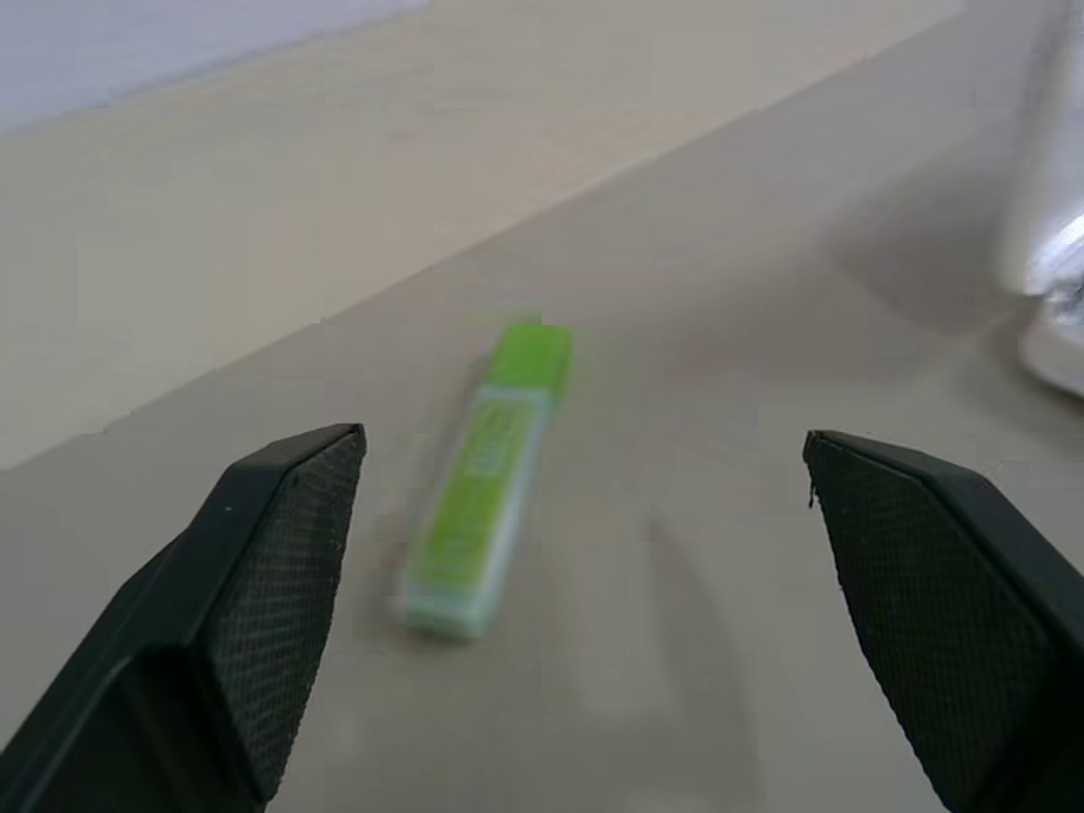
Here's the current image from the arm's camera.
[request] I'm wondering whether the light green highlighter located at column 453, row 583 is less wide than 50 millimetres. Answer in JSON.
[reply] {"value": true}
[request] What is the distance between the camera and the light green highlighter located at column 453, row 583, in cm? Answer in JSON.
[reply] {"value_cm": 15.5}
